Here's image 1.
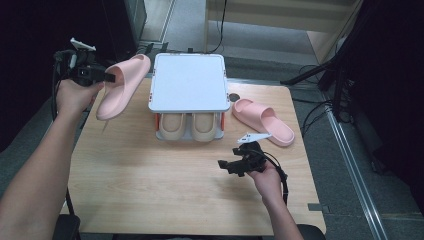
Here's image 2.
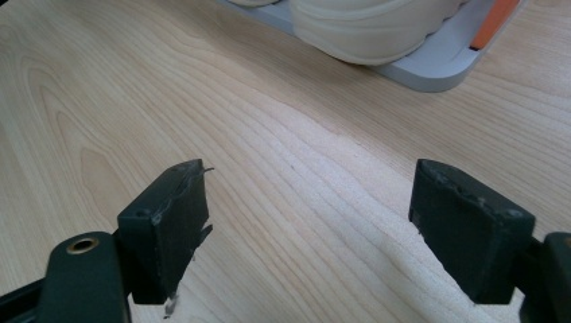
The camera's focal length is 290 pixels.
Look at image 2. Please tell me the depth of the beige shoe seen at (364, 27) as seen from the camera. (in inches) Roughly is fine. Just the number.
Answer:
6
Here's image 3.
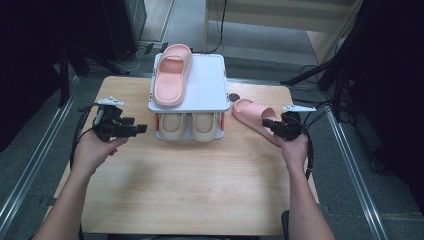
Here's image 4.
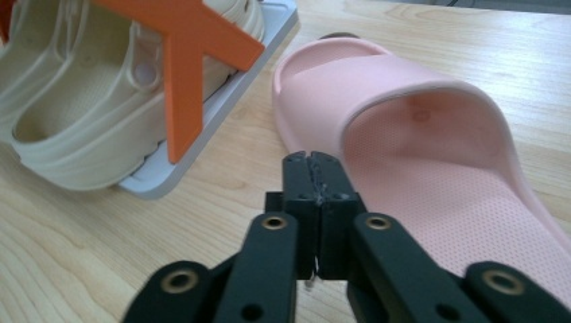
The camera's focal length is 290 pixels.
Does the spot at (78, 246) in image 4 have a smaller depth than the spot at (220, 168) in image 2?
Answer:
no
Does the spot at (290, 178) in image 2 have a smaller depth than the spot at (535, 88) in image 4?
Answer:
yes
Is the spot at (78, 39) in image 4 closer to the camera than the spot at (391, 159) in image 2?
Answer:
no
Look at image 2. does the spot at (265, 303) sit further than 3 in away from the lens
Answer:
yes
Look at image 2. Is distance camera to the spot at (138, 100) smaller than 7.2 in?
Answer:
no
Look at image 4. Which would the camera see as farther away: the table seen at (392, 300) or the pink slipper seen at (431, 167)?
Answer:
pink slipper
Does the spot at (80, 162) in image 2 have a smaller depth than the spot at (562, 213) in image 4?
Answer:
no
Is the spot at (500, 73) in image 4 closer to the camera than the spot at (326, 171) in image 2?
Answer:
no
